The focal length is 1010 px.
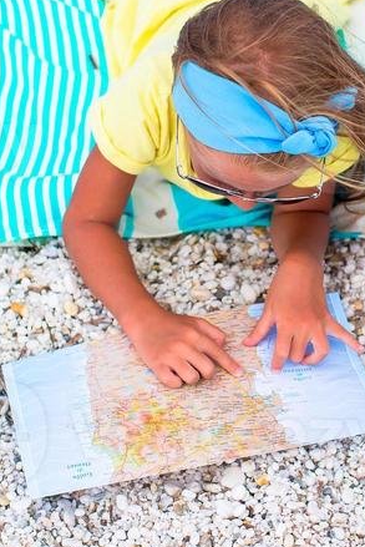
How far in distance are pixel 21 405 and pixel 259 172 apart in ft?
2.59

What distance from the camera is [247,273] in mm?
2661

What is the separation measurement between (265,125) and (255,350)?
67cm

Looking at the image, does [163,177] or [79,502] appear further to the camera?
[163,177]

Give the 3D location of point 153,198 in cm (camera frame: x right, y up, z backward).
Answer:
(-8, 20, -273)

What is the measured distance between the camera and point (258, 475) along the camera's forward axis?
2340 mm

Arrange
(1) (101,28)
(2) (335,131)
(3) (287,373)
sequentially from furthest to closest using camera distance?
(1) (101,28), (3) (287,373), (2) (335,131)

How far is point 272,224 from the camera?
266 cm

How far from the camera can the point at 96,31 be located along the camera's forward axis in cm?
303

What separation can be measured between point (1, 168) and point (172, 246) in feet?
1.71

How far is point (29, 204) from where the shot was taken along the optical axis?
2.69 meters

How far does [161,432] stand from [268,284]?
0.52 meters

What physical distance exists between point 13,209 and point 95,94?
0.47 m

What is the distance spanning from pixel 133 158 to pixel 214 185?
0.27 m

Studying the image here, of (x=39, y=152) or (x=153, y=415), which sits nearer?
(x=153, y=415)

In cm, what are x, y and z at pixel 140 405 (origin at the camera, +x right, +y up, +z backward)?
(-10, -30, -238)

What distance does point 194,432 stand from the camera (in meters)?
2.34

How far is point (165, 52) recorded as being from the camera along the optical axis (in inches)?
95.9

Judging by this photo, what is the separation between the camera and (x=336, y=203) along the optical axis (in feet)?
8.81

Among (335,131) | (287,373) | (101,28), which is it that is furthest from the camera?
(101,28)

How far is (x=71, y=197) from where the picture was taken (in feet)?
8.55

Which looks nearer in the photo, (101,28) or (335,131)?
(335,131)

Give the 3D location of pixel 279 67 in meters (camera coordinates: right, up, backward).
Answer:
(0.20, 0.42, -2.03)
